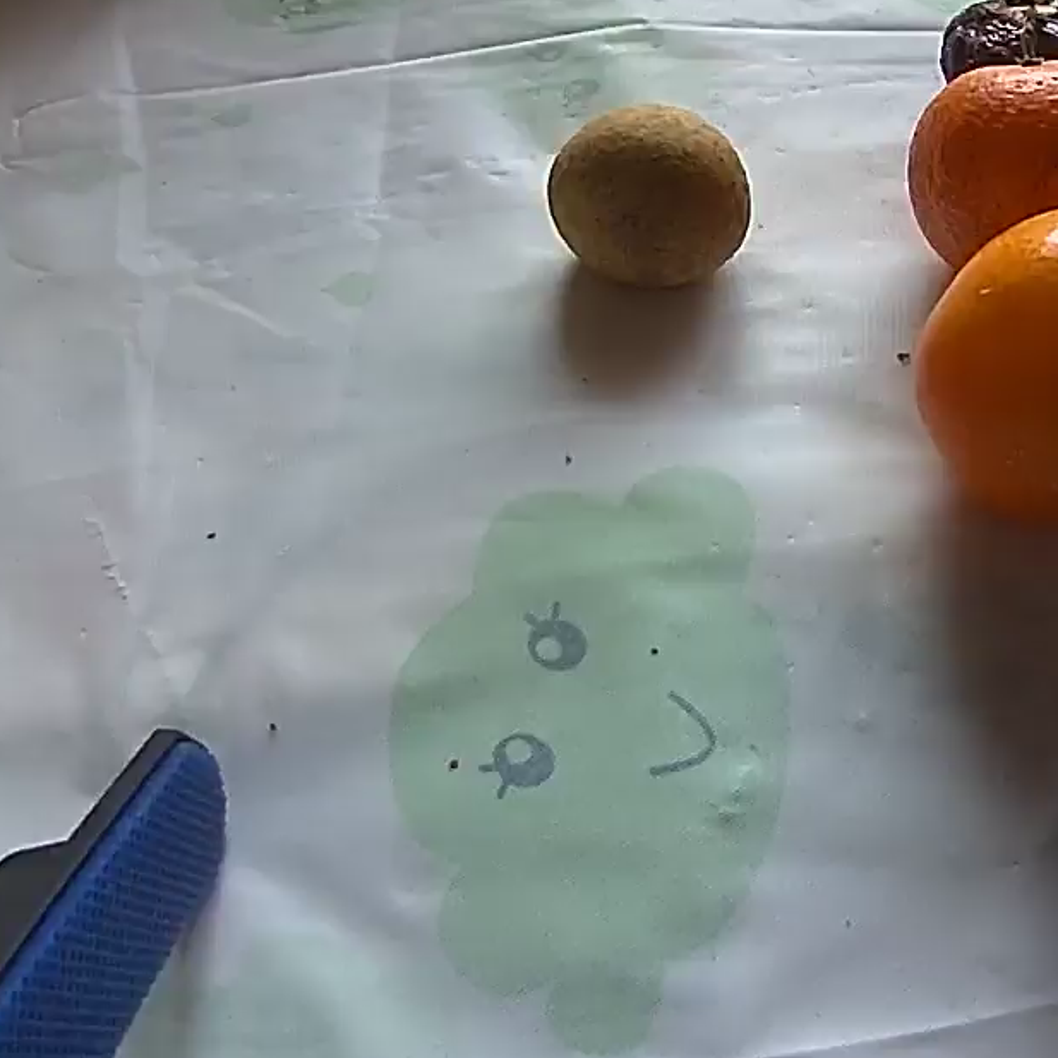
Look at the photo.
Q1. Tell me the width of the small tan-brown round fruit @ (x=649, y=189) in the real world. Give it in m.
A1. 0.029

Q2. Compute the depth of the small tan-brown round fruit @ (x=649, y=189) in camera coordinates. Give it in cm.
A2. 14.2

